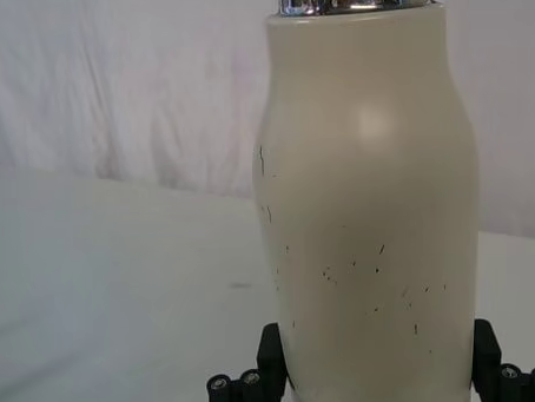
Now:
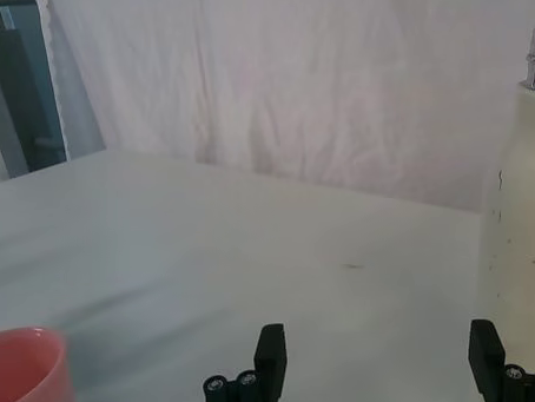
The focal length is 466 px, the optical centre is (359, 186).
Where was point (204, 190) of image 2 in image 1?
[99, 208]
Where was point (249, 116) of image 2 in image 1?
[148, 125]
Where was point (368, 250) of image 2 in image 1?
[264, 265]
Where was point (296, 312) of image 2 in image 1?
[171, 343]
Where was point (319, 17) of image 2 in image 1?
[211, 17]
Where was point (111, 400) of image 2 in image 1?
out of view
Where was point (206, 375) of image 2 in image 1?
out of view
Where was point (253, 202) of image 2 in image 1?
[151, 218]
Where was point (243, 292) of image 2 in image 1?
[117, 324]
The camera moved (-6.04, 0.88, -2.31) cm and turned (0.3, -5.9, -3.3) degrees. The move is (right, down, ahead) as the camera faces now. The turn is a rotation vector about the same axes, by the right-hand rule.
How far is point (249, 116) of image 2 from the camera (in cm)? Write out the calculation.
In image 1: (148, 125)
Lens distortion: small
With the camera's turn undone = (148, 125) rotated by (-0.3, 5.9, 3.3) degrees = (207, 120)
Disparity in x = 207 - 249 = -42 px
Pixels from centre = 207 - 359 = -152 px
Depth = (focal length * move right - pixels from centre * move ahead) / disparity = (466 * (-6.04) - (-152) * (-2.31)) / (-42) = (-2814.64 - 351.12) / (-42) = -3165.76 / (-42) = 75.4 cm
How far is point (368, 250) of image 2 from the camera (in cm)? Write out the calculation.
In image 1: (264, 265)
Lens distortion: small
With the camera's turn undone = (264, 265) rotated by (-0.3, 5.9, 3.3) degrees = (309, 262)
Disparity in x = 309 - 368 = -59 px
Pixels from centre = 309 - 359 = -50 px
Depth = (focal length * move right - pixels from centre * move ahead) / disparity = (466 * (-6.04) - (-50) * (-2.31)) / (-59) = (-2814.64 - 115.5) / (-59) = -2930.14 / (-59) = 49.7 cm
